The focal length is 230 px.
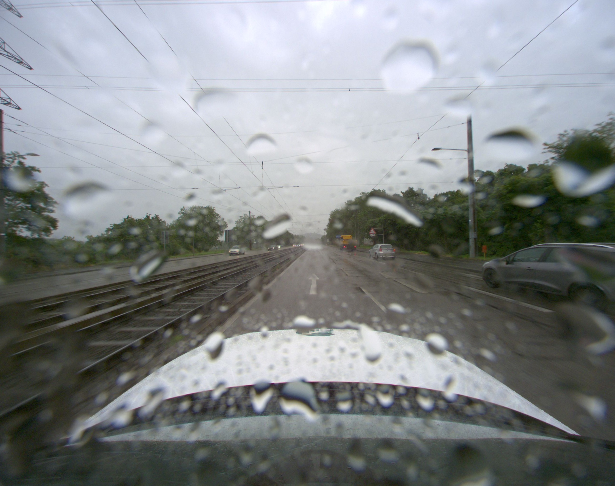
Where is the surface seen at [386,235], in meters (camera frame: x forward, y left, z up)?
(39.45, -12.88, 1.05)

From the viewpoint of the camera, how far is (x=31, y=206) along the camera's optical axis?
777 inches

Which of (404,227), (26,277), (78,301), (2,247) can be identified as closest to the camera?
(78,301)

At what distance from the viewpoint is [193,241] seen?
57513 millimetres

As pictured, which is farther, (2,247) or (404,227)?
(404,227)

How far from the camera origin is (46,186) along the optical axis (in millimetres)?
19464

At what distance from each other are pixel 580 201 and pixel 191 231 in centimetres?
7758

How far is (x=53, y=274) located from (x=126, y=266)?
6.13 metres

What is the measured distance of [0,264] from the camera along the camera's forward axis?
1573 cm

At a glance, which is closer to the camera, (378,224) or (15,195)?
(15,195)

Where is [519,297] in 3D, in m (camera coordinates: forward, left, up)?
(6.12, -5.51, -1.46)

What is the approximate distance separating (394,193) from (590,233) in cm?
3897

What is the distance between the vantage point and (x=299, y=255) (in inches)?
1054

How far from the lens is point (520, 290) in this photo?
21.6 feet

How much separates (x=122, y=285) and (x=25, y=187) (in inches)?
707

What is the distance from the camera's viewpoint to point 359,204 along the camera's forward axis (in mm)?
64597

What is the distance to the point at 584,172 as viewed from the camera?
10.8m

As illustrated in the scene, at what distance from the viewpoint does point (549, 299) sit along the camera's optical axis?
227 inches

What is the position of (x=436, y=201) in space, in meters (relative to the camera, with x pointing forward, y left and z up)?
(42.52, -23.07, 7.30)

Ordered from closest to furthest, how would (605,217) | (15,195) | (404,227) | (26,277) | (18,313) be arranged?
(18,313) → (605,217) → (26,277) → (15,195) → (404,227)

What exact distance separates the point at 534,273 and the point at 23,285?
69.0ft

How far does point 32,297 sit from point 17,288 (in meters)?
4.52

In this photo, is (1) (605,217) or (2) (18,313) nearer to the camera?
(2) (18,313)
